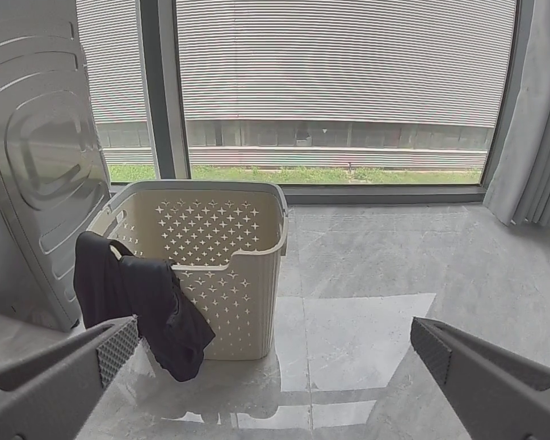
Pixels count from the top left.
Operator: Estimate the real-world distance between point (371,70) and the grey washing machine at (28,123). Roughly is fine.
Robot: Roughly 113 centimeters.
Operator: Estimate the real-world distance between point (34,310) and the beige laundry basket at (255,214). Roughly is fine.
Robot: Roughly 64 centimeters.
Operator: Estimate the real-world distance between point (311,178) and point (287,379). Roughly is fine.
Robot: Roughly 87 centimeters.
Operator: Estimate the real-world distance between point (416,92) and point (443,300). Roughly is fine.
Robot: Roughly 82 centimeters.
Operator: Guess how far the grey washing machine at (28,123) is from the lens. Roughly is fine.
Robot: Roughly 48 centimeters.
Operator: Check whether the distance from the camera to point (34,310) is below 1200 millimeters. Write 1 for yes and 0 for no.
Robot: 1
